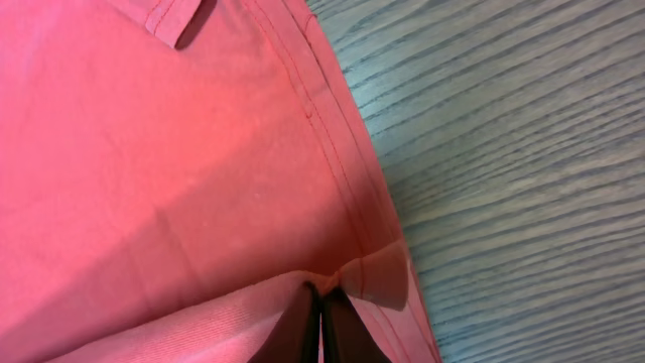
Give the depth of pixel 32,90 relative to the camera.
Roughly 0.214 m.

Could you estimate how far pixel 119,261 is from the camera?
Roughly 0.216 m.

Distance between pixel 119,261 and pixel 610,191 please
Roughly 0.297 m.

Which would the camera see as farther away: pixel 610,191 or pixel 25,118?
Pixel 25,118.

what depth is pixel 531,134 at
Roughly 0.178 m.

